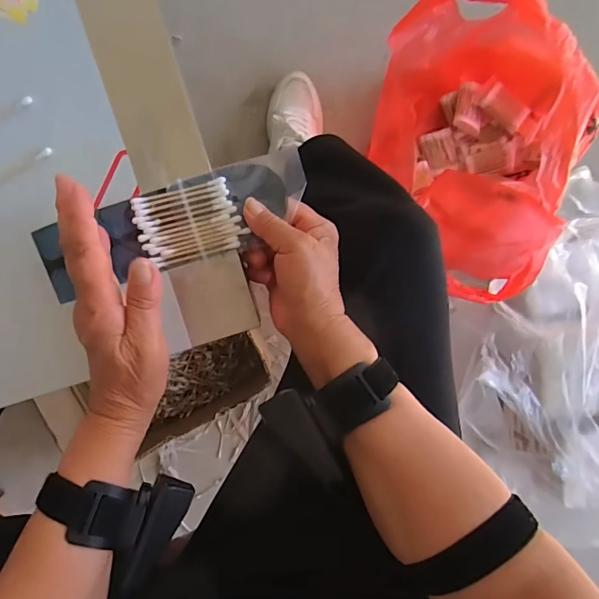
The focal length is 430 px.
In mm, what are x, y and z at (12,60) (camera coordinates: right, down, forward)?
(-211, -175, 304)

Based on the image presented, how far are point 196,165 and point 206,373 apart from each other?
0.469 metres

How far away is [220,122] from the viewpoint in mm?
739

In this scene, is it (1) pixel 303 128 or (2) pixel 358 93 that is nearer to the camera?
(1) pixel 303 128

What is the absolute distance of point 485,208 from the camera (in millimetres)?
681

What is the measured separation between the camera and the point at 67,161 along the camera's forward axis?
1.033ft

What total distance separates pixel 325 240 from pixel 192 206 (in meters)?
0.105

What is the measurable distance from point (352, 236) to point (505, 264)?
392 mm

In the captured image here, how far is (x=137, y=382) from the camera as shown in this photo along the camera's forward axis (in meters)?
0.260

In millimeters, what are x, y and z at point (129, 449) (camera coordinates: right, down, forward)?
(-112, 99, 271)

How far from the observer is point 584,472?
0.576 metres

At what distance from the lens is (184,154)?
326 millimetres

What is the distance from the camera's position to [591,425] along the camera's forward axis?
0.549 metres

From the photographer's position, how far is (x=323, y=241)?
0.317 m

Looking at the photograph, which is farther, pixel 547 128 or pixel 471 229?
pixel 471 229

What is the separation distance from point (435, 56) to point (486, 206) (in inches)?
9.59

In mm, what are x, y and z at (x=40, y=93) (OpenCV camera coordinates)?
(-193, -153, 308)

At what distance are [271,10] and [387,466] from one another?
83.4 centimetres

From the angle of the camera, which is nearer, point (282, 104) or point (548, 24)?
point (548, 24)

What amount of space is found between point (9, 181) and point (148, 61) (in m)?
0.139

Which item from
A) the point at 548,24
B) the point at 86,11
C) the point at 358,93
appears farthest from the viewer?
the point at 358,93

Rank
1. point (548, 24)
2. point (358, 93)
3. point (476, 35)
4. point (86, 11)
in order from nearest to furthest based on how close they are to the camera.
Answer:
point (86, 11) → point (548, 24) → point (476, 35) → point (358, 93)

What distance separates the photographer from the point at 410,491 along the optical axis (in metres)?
0.265
